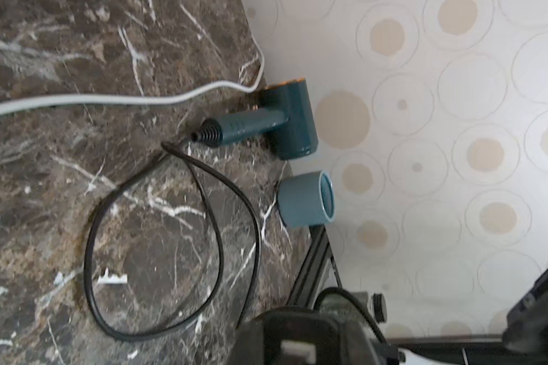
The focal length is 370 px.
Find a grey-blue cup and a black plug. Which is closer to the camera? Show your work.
Grey-blue cup: at (307, 199), depth ≈ 55.2 cm
Black plug: at (296, 358), depth ≈ 8.7 cm
Depths: 8.7 < 55.2
Closer: black plug
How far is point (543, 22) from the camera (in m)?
0.547
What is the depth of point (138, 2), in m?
0.369
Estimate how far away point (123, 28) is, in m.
0.344
